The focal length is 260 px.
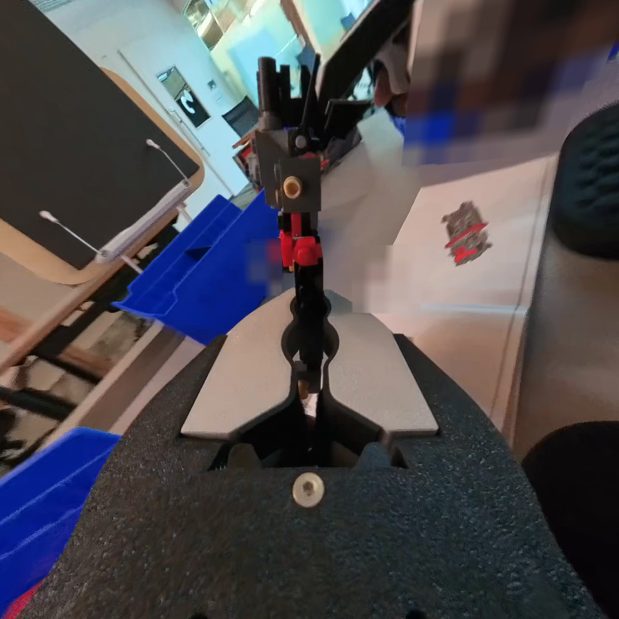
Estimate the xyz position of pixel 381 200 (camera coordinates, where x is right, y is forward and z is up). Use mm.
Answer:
(104, 376, 157)

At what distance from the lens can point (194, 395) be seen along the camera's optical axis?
0.073m

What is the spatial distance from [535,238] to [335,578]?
252 millimetres

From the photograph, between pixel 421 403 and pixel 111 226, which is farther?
pixel 111 226

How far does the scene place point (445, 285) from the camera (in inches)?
8.54

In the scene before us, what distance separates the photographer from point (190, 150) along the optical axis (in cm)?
51.3

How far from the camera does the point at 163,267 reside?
0.454 metres

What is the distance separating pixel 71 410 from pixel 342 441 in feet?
5.541

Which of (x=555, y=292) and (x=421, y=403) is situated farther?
(x=555, y=292)

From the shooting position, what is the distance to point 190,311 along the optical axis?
0.294 meters

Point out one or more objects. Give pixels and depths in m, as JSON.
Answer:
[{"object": "lego model", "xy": [294, 181], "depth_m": 0.078}]

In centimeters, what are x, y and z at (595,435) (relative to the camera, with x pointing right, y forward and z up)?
(12.0, 10.9, -5.3)

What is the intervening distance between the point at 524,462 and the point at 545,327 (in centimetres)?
8.5

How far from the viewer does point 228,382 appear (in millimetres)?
77

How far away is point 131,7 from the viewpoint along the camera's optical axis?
3.682 metres

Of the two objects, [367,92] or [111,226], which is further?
[367,92]

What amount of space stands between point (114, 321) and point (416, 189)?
4.607 metres

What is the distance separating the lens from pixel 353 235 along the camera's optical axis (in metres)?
0.354
